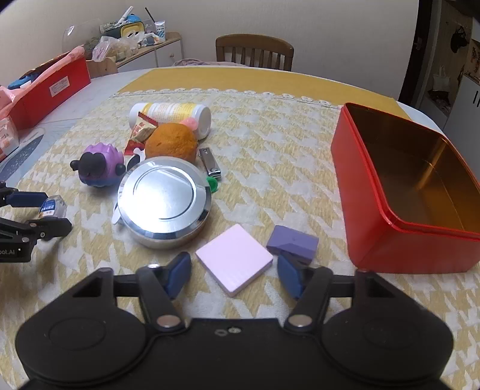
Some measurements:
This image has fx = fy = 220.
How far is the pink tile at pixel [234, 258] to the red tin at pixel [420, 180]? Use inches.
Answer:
10.6 inches.
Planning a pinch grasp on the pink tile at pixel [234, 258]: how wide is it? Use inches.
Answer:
1.6 inches.
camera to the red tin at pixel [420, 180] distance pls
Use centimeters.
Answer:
22.4 centimeters.
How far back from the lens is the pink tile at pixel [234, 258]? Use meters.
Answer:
0.158 meters.
